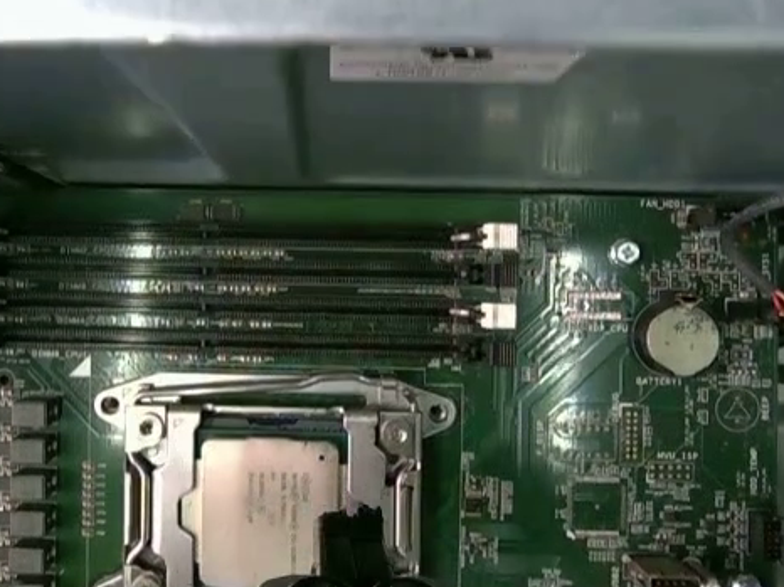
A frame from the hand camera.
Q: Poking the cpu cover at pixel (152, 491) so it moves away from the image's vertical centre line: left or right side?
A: right
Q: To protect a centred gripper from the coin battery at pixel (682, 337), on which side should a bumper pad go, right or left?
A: right
